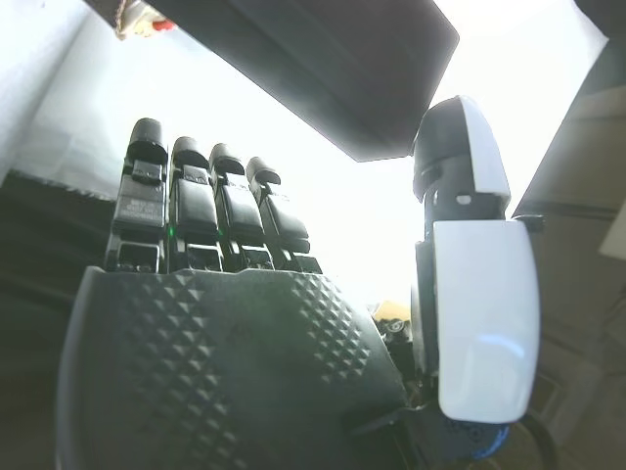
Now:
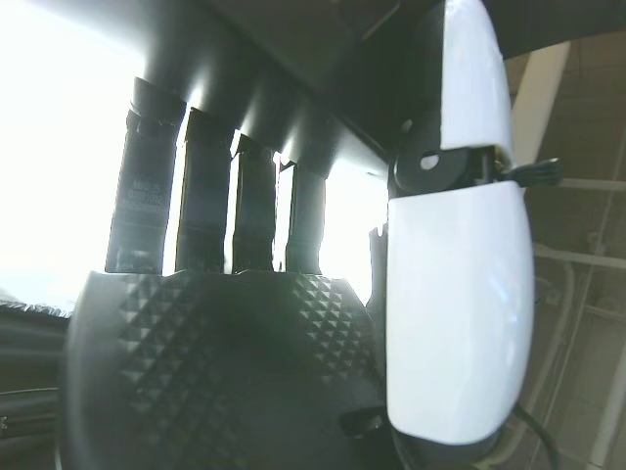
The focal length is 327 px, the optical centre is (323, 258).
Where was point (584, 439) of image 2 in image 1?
out of view
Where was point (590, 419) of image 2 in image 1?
out of view
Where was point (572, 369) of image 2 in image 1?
out of view
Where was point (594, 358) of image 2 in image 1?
out of view
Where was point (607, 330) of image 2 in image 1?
out of view
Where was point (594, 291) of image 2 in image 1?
out of view
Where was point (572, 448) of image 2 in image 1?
out of view
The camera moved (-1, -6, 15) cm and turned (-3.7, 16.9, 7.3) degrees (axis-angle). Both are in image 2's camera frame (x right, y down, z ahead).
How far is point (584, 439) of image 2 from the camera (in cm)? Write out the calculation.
Match in image 1: out of view, so can't triangulate
Depth by eye ≈ 163.6 cm
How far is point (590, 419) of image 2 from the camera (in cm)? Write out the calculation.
Match in image 1: out of view, so can't triangulate
Depth by eye ≈ 165.2 cm
